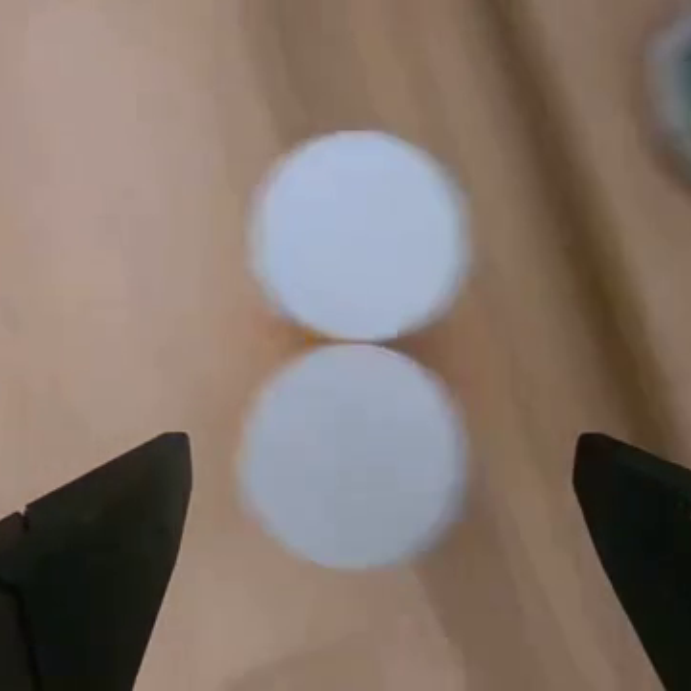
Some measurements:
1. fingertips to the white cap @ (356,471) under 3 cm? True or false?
True.
